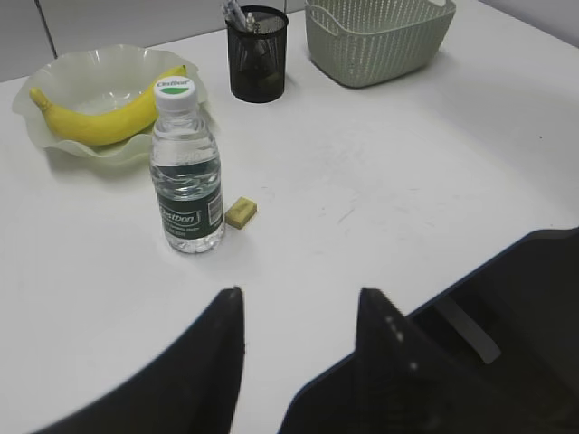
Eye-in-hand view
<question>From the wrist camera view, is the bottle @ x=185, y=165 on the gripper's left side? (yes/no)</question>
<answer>Yes</answer>
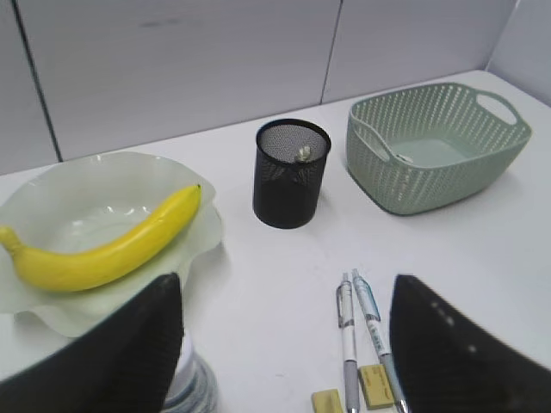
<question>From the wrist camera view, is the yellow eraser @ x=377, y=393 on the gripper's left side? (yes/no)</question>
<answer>No</answer>
